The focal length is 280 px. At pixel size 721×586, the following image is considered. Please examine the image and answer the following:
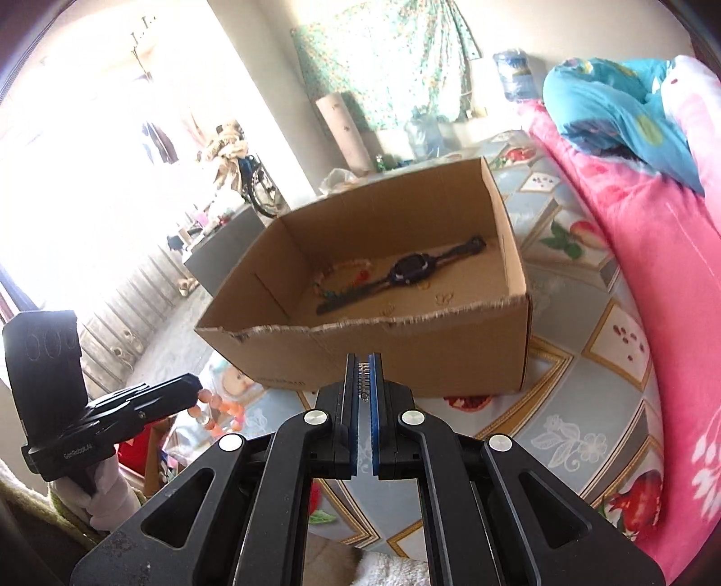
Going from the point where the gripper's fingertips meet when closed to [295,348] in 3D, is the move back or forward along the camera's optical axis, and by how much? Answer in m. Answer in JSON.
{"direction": "forward", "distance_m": 0.075}

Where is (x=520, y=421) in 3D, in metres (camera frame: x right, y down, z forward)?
(0.116, 0.095, 0.173)

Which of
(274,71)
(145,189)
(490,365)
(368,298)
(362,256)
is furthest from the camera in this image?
(145,189)

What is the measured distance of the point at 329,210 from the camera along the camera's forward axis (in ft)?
1.183

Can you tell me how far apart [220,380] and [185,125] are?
2.526 meters

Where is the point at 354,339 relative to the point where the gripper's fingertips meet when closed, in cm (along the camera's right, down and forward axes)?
(-1.0, -1.0, 4.5)

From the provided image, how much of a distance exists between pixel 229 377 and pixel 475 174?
0.416m

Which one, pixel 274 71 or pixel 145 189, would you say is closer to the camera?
pixel 274 71

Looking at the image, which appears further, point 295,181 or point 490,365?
point 295,181

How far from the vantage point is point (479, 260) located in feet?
1.014

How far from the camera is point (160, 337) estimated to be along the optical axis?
71.33 inches

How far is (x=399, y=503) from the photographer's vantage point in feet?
0.548

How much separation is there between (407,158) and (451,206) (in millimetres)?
1981

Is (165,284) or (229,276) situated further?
(165,284)

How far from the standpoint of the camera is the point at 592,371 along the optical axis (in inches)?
6.14

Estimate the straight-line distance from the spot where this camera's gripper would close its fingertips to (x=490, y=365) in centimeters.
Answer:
8.8

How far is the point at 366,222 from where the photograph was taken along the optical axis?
1.180 ft

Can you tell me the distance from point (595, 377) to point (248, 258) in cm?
39.4

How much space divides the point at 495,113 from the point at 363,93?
0.990m

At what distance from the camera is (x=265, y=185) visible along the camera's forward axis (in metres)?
2.138

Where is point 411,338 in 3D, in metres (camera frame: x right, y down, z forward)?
(0.025, 0.025, 0.161)

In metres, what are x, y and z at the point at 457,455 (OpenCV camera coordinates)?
(0.025, 0.045, 0.066)

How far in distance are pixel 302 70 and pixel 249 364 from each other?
2.326 meters

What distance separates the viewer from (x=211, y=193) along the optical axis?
5.800 feet

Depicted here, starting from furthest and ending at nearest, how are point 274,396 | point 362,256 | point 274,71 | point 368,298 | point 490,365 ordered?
point 274,71
point 362,256
point 368,298
point 274,396
point 490,365

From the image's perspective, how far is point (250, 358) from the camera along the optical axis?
0.251 metres

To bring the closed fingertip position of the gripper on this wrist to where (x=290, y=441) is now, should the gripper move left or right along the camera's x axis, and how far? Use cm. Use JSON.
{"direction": "left", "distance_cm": 2.5}
